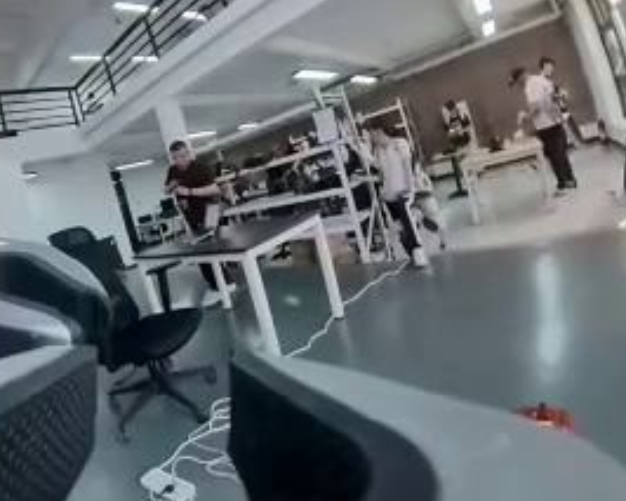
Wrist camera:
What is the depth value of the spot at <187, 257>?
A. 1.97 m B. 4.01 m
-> A.
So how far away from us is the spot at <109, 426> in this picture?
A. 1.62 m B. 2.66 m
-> A.
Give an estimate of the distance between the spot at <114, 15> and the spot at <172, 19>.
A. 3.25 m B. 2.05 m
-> A.
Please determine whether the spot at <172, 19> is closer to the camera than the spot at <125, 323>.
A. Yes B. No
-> B.
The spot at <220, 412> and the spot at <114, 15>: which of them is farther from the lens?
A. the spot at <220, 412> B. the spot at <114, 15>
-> B.
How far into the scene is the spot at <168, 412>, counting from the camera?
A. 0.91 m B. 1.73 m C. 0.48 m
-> B.
